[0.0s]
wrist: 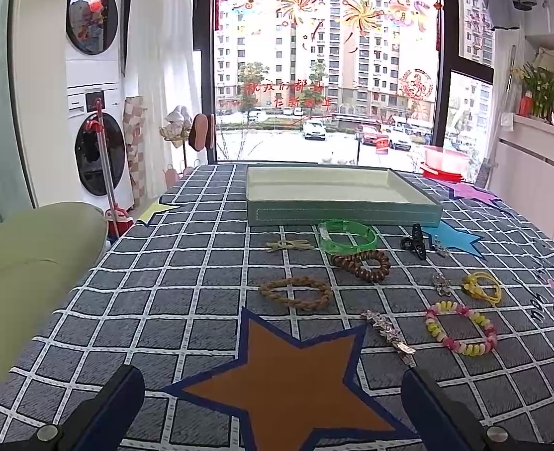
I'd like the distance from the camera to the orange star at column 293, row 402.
167 millimeters
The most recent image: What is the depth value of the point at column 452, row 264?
326 millimeters
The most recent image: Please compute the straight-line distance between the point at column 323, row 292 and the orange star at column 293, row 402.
119 millimeters
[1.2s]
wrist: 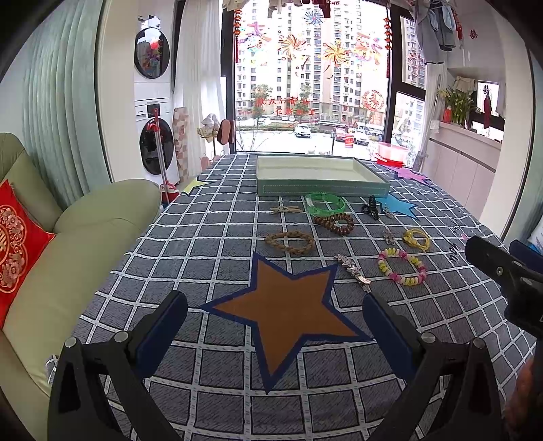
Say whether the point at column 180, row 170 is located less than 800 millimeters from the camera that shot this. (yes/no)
No
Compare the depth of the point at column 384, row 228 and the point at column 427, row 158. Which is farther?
The point at column 427, row 158
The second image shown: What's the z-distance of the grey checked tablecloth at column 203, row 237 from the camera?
284 millimeters
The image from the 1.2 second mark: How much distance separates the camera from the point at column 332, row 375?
133 millimeters
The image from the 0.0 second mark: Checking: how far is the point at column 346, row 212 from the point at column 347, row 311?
180 millimeters
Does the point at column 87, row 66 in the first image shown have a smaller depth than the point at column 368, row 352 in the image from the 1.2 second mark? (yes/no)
No
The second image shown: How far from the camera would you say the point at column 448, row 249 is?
263 millimeters
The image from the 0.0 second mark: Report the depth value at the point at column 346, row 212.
402 millimeters
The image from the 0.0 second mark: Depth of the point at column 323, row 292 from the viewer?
271 millimeters
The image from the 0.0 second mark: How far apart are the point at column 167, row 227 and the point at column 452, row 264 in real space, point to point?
371 millimeters
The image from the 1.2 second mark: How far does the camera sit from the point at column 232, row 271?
232 millimeters
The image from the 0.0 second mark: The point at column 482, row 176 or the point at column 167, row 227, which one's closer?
The point at column 167, row 227
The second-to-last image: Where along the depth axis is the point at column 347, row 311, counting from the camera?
249 millimeters
